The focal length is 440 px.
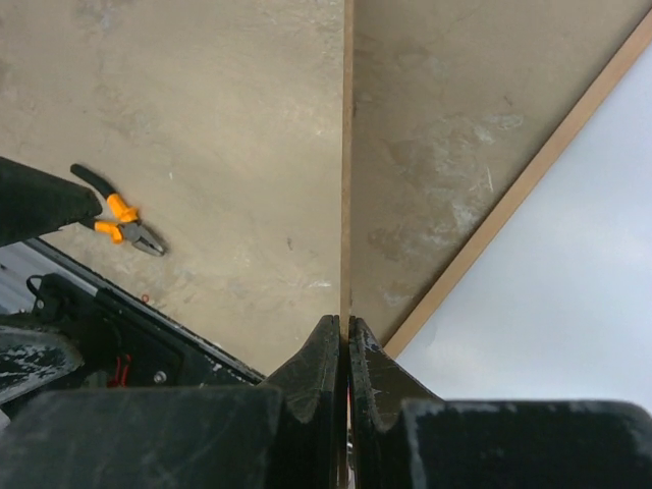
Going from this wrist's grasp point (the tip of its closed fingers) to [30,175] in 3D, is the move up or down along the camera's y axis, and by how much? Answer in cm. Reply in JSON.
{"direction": "up", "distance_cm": 5.7}

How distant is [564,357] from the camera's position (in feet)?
1.240

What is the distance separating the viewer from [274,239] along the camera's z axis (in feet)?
1.466

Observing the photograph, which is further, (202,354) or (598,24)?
(202,354)

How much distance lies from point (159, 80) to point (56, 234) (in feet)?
0.724

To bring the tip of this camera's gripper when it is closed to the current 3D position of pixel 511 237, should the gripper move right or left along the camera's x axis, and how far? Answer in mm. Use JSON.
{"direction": "right", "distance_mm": 157}

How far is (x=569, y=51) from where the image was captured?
1.144 feet

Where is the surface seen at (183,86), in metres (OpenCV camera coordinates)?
(-0.143, -0.160, 0.455)

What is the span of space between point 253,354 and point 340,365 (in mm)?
385

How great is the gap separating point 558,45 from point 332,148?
0.209 m

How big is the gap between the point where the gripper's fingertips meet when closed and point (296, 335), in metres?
0.314

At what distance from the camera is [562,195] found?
1.190 feet

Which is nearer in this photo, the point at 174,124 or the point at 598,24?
the point at 598,24

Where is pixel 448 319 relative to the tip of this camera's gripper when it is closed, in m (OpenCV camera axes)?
(0.108, 0.041, 0.257)

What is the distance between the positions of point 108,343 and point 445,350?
35.9 centimetres

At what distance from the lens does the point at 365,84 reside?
0.401 metres

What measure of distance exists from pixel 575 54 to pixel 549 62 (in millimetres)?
20

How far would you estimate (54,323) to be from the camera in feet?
1.668

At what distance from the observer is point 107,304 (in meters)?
0.513

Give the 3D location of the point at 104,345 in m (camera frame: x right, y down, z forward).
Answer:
(-0.238, 0.110, 0.487)

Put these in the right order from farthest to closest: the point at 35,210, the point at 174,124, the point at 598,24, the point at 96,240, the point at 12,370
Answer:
the point at 96,240
the point at 174,124
the point at 598,24
the point at 35,210
the point at 12,370

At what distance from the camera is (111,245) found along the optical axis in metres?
0.506

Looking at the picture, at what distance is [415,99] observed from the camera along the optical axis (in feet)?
1.278

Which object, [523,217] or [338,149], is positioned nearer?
[523,217]

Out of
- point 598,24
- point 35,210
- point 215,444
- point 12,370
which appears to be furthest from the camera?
point 598,24

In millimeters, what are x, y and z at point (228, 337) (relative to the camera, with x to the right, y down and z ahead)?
(-103, 99, 476)

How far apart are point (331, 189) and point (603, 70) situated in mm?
245
